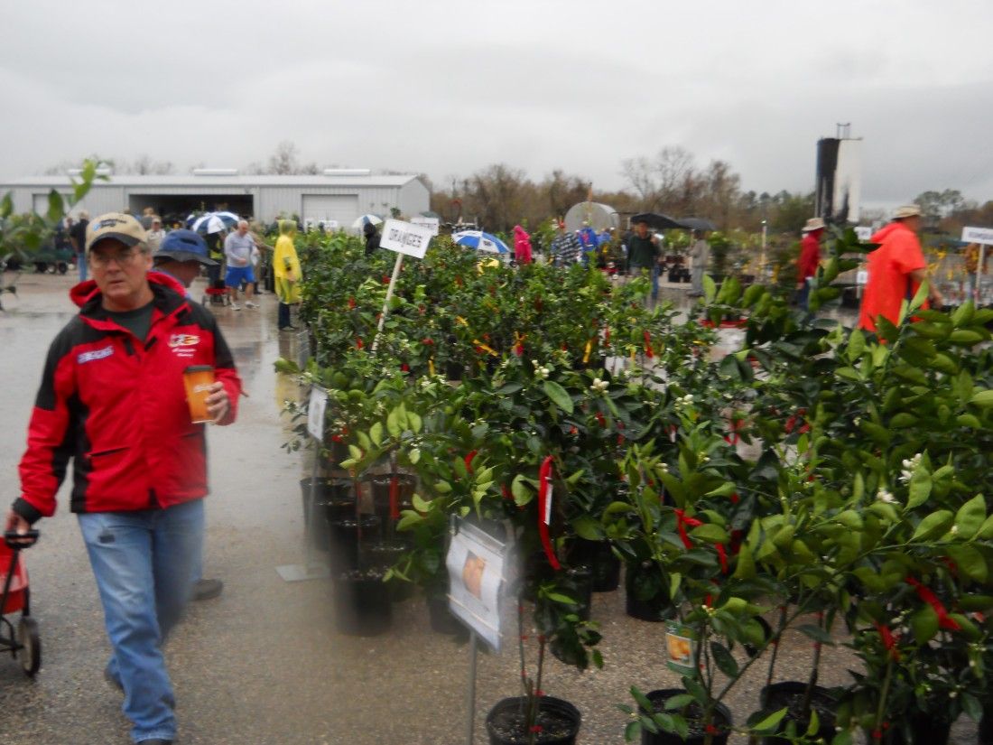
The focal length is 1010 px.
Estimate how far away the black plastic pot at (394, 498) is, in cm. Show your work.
Edge pixels: (391, 473), (391, 523)
Actual span ≈ 28.2 cm
Span in the image = 523 - 473 = 50 px
Depth = focal length × actual span / span in the image = 1010 × 28.2 / 50 = 569.6 cm
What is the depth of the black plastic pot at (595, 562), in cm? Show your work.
Edge pixels: (576, 539), (616, 589)
Actual span ≈ 20.1 cm
Span in the image = √((616 - 576)² + (589 - 539)²) = 64 px
Depth = focal length × actual span / span in the image = 1010 × 20.1 / 64 = 317.2 cm
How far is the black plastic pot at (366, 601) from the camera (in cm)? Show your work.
Edge pixels: (358, 573), (358, 636)
Actual span ≈ 28.6 cm
Span in the image = 636 - 573 = 63 px
Depth = focal length × actual span / span in the image = 1010 × 28.6 / 63 = 458.5 cm
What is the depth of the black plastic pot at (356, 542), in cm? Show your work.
Edge pixels: (354, 513), (354, 578)
Actual span ≈ 33.5 cm
Span in the image = 578 - 513 = 65 px
Depth = focal length × actual span / span in the image = 1010 × 33.5 / 65 = 520.5 cm
